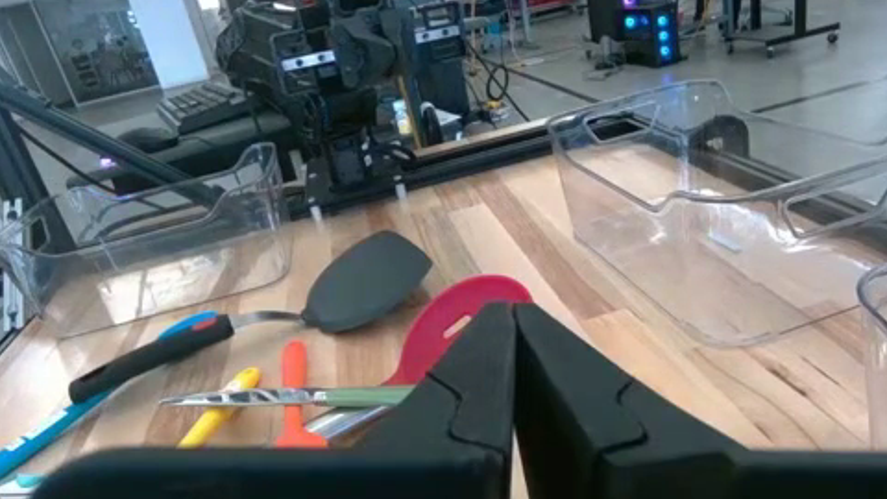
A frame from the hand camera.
If a robot asked for the rightmost of the handle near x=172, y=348 and the black-handled turner picked the handle, did it make a mistake? yes
If you cropped inward from the left edge of this photo, which would be cut off first, the handle or the black-handled turner? the handle
